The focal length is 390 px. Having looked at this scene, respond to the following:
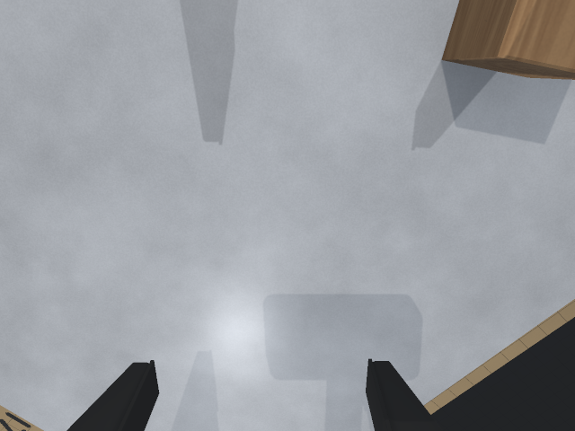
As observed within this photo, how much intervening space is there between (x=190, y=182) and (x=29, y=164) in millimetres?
78

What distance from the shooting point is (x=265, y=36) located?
165mm

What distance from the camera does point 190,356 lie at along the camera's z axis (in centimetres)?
22.7

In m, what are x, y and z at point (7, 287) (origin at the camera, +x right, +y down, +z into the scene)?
(-0.153, 0.040, 0.214)

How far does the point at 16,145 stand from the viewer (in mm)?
185

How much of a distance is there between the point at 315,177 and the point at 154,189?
7.9 cm

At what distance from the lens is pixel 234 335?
22.1cm

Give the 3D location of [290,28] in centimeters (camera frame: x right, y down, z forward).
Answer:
(0.1, -7.9, 16.4)

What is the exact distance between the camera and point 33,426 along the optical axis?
25.2 centimetres

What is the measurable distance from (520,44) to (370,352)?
17.0 centimetres

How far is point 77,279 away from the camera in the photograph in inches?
8.29

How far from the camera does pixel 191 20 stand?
0.164 metres

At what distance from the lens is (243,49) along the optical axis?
0.548 ft

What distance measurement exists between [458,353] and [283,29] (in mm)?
195

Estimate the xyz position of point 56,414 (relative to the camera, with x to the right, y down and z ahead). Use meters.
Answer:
(-0.146, 0.126, 0.246)

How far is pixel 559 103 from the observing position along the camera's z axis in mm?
171
